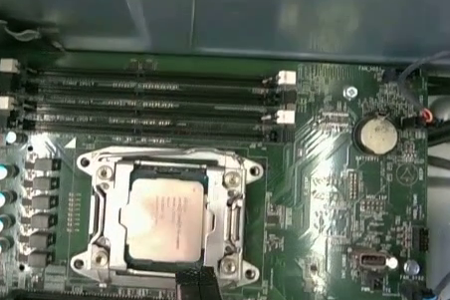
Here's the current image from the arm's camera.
**Question:** Is the cpu positioned on the right or on the left of the green motherboard located at (x=335, y=198), as seen in the image?
**Answer:** Left.

**Question:** Along the camera's axes, how far is it from the metal-framed socket located at (x=94, y=218) to the coin battery located at (x=374, y=135) in each of left/right, up/down and forward/back? Use centimetres.
**Answer:** Right by 15.2cm, up by 4.5cm, back by 0.0cm.

**Question:** Considering only the image's vertical axis, to reach the green motherboard located at (x=335, y=198), which way does the coin battery need to move?
**Answer:** Down.

**Question:** is a 1cm opening between the fingers too small for the coin battery?
**Answer:** Yes.

**Question:** To get the coin battery to the cpu, which way does it have to go in the frame: down or up?
**Answer:** Down.

